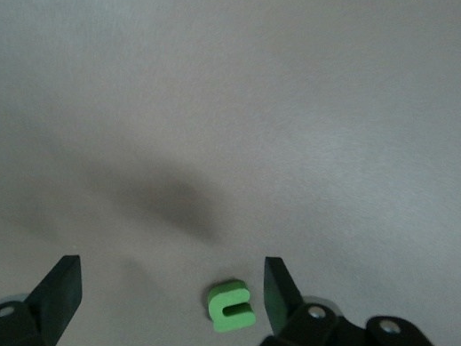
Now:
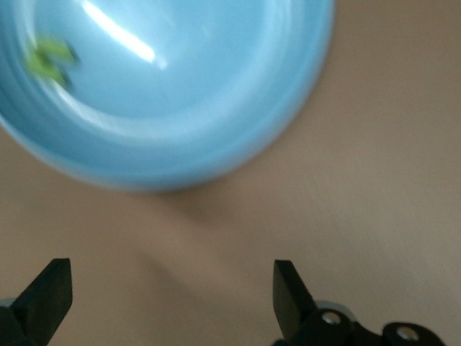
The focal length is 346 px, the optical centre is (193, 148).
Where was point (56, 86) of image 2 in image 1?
out of view
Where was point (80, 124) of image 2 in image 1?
out of view
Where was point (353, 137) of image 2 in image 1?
out of view
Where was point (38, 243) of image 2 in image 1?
out of view
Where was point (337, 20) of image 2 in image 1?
out of view
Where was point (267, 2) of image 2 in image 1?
out of view
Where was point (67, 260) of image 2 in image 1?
on the gripper
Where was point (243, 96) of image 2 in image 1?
out of view
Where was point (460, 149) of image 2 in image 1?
out of view
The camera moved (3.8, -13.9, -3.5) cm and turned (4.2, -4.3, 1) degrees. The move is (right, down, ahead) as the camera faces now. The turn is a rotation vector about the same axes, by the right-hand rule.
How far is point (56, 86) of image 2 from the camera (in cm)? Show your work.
Same point in image 1: out of view, so can't triangulate
Depth by eye: about 19.9 cm
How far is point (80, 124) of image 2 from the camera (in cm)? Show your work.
Same point in image 1: out of view, so can't triangulate
Depth by eye: about 19.7 cm
